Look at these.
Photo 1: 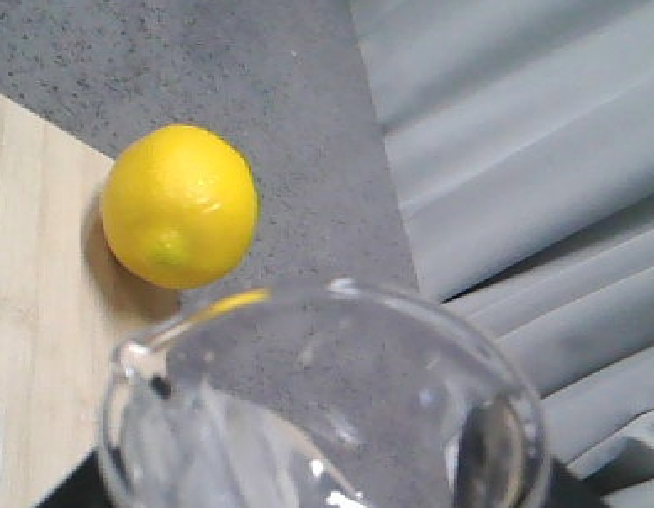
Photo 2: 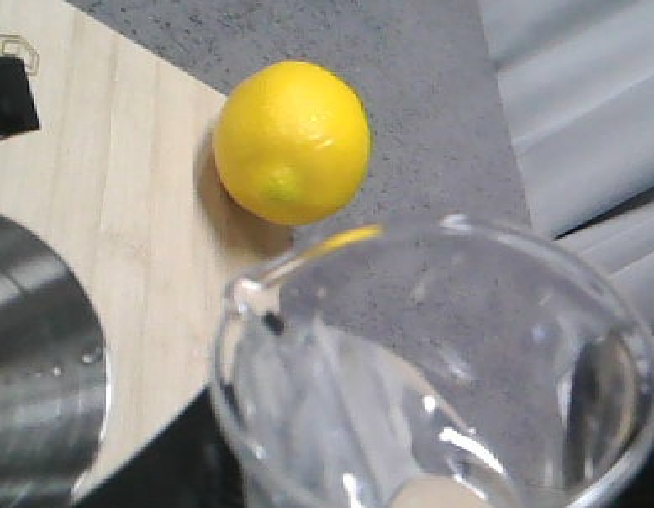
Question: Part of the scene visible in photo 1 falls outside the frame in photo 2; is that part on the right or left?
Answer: right

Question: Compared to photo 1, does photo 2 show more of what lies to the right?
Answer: no

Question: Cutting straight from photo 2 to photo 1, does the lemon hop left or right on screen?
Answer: left

